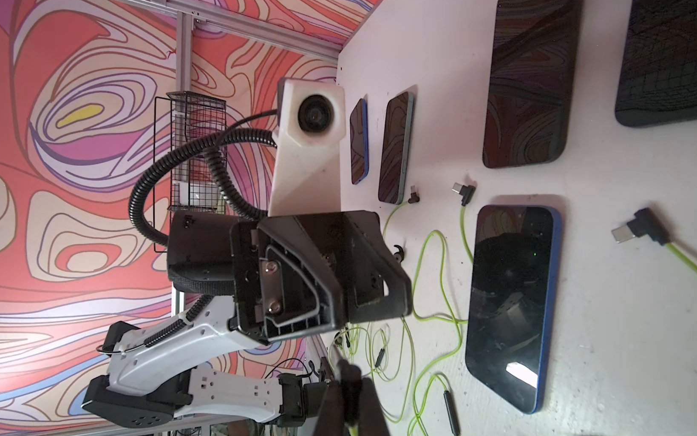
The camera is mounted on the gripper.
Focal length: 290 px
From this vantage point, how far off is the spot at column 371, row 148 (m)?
The camera sees the spot at column 371, row 148 at a depth of 0.543 metres.
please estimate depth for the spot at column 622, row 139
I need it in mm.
Along the camera's viewing axis, the spot at column 622, row 139 is 177 millimetres out.
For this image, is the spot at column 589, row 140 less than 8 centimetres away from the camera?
No.
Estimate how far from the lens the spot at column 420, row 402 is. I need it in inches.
Looking through the camera, the spot at column 420, row 402 is about 13.6 inches away.
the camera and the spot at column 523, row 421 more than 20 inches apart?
No.
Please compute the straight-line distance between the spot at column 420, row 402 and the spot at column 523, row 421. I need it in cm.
Measured point to point, the spot at column 420, row 402 and the spot at column 523, row 421 are 14.8 centimetres apart.
